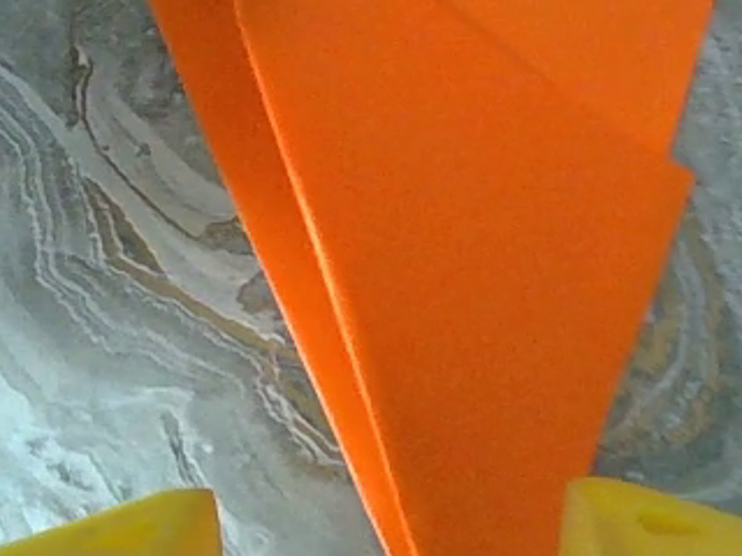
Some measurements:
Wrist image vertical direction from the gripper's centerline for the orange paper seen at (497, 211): up
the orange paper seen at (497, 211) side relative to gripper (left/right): right
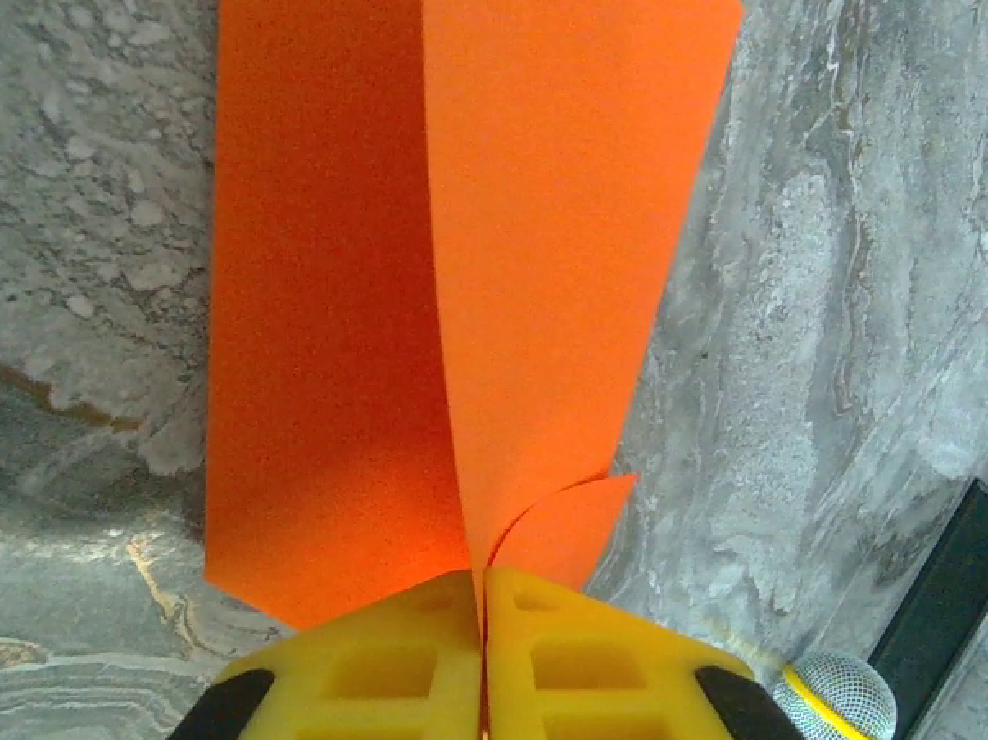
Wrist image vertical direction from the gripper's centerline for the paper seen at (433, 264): up
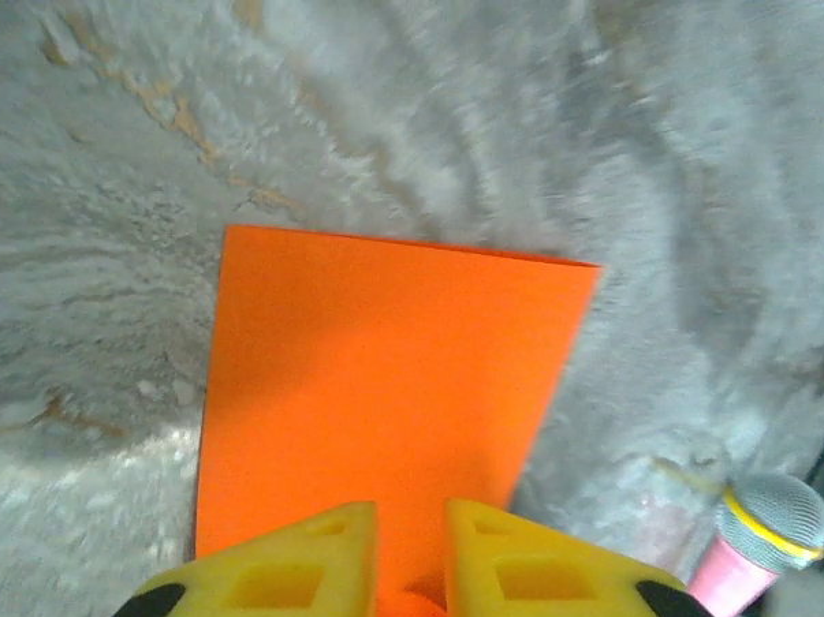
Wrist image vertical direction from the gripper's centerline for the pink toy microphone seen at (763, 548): down
